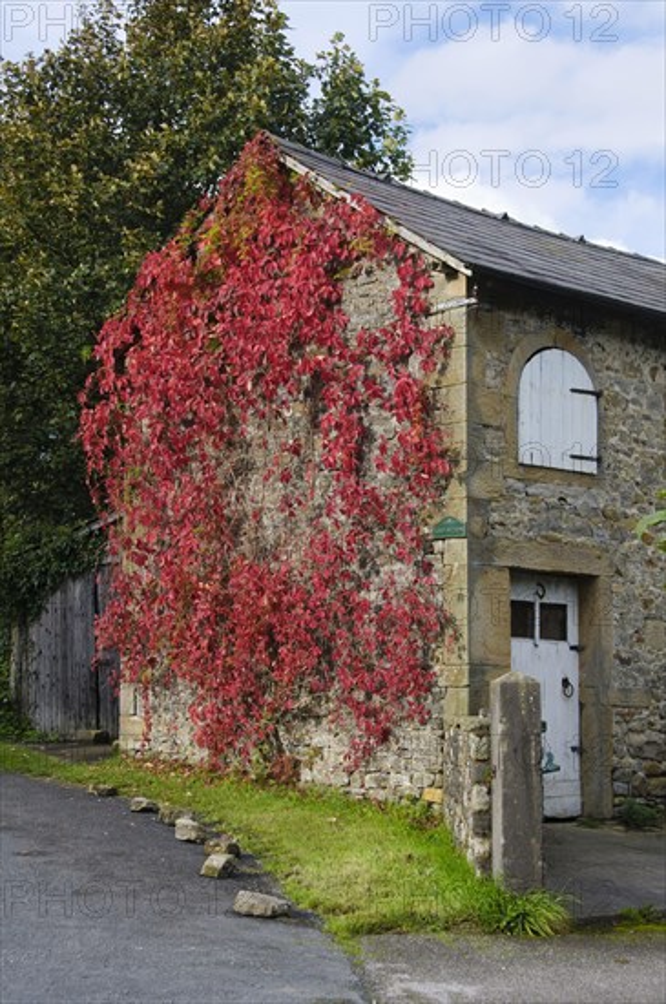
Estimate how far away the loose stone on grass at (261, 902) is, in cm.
864.1
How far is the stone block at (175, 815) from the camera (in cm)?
1201.6
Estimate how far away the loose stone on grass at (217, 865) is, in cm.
971.1
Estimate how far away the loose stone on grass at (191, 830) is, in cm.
1107.0
